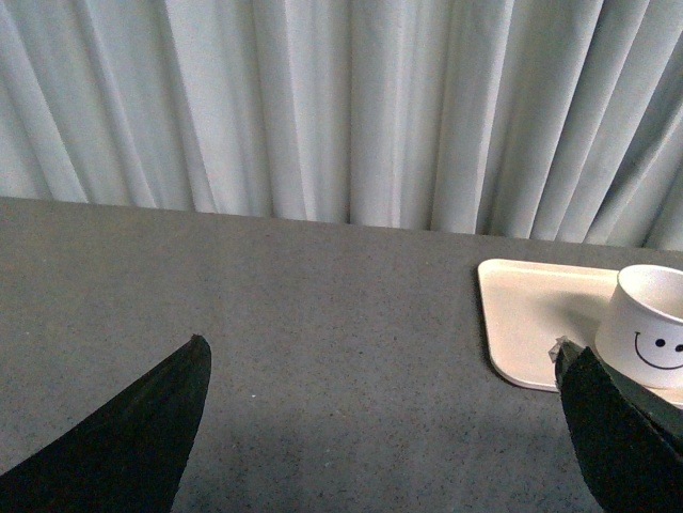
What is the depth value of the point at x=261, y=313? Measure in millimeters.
About 495 mm.
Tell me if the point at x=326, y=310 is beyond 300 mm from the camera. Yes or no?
Yes.
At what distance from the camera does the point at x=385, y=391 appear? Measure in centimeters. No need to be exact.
About 40 cm.
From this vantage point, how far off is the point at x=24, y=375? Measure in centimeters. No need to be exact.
About 41 cm.
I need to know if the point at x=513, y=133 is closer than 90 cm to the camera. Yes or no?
Yes.
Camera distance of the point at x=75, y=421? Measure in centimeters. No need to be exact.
About 36 cm.
